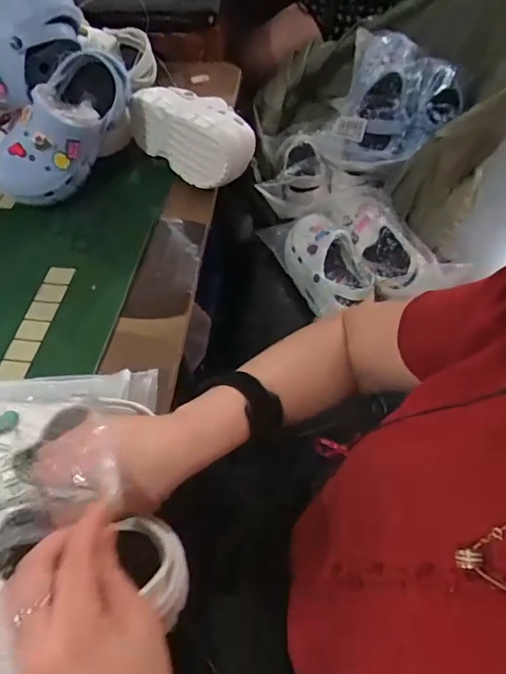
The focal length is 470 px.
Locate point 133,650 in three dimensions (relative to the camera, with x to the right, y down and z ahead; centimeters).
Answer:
(-6.8, 17.9, 27.0)

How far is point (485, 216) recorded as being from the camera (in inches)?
74.00

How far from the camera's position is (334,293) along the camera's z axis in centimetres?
84.8

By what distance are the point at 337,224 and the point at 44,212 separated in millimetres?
535

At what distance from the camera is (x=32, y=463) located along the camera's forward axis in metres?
0.348

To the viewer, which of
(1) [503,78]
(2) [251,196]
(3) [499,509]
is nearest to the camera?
(3) [499,509]

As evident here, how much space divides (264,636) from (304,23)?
142.4cm

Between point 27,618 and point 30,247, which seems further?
point 30,247

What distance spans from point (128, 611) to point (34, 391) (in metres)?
0.349

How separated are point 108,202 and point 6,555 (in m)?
0.608

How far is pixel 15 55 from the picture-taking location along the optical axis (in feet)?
2.186

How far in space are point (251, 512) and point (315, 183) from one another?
2.472 ft

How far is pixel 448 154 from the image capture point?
798 millimetres

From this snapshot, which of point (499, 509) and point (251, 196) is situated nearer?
point (499, 509)

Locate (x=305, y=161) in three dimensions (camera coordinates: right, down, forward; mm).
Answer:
(113, -377, 1018)

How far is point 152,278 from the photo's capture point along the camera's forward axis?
2.200 ft

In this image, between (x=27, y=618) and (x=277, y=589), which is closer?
(x=27, y=618)

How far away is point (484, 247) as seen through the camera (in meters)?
1.955

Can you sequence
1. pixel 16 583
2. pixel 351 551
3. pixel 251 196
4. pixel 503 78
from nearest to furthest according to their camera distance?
1. pixel 16 583
2. pixel 351 551
3. pixel 503 78
4. pixel 251 196

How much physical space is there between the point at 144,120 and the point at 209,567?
0.665 metres

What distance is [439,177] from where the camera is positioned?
0.824m

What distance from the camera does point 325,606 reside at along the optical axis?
31.2cm

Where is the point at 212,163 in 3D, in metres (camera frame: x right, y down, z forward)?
(-0.060, -0.256, 0.698)
